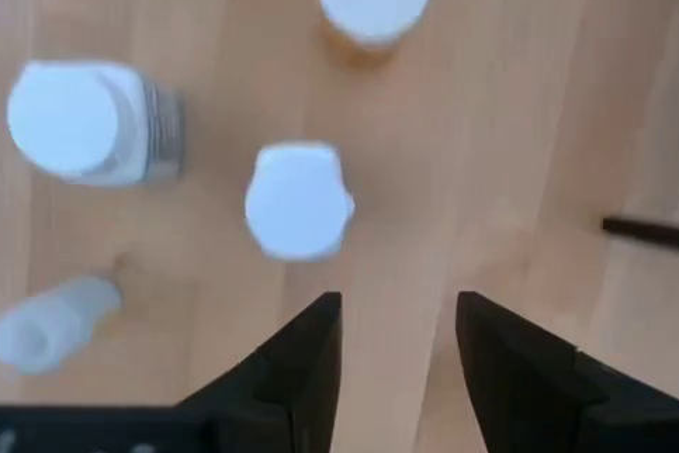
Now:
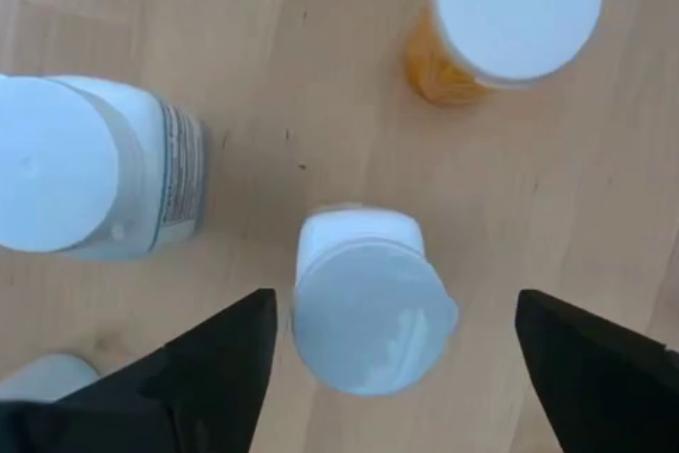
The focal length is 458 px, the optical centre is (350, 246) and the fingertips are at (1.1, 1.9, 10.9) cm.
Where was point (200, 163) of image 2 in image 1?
[178, 121]
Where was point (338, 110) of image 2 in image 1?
[278, 77]
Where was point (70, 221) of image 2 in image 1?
[89, 152]
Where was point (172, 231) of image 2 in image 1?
[159, 167]
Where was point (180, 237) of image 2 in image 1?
[167, 173]
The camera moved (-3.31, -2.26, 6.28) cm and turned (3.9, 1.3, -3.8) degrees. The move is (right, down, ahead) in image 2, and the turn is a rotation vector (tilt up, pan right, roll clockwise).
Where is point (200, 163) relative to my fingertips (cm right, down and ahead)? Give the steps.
In image 1: (178, 121)
Lens distortion: small, but the parallax is too slight for a reliable depth
Depth ~ 16.5 cm
Right of the camera = (x - centre x) * depth / focal length = (200 - 350) * 16.5 / 458 = -5.4 cm
Down from the camera = (y - centre y) * depth / focal length = (163 - 246) * 16.5 / 458 = -3.0 cm
Offset = (right, down, depth) - fingertips = (-5.4, -3.0, 16.5) - (1.1, 1.9, 10.9) = (-6.5, -4.9, 5.6) cm
Would the fingertips close on that exact spot? no
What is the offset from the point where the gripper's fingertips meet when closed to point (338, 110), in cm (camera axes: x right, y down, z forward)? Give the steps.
In image 1: (278, 77)
Lens distortion: small
With the camera's turn undone = (278, 77) rotated by (-3.9, -1.3, 3.8) degrees = (279, 106)
Shift in x = 279 - 338 = -59 px
Pixels from centre = 279 - 350 = -71 px
Depth = (focal length * move right - pixels from centre * move ahead) / shift = (458 * (-3.31) - (-71) * 6.28) / (-59) = (-1515.98 - (-445.88)) / (-59) = -1070.1 / (-59) = 18.1 cm
Right of the camera = (x - centre x) * depth / focal length = (338 - 350) * 18.1 / 458 = -0.5 cm
Down from the camera = (y - centre y) * depth / focal length = (110 - 246) * 18.1 / 458 = -5.4 cm
Offset = (right, down, depth) - fingertips = (-0.5, -5.4, 18.1) - (1.1, 1.9, 10.9) = (-1.6, -7.3, 7.2) cm
Would the fingertips close on that exact spot? no
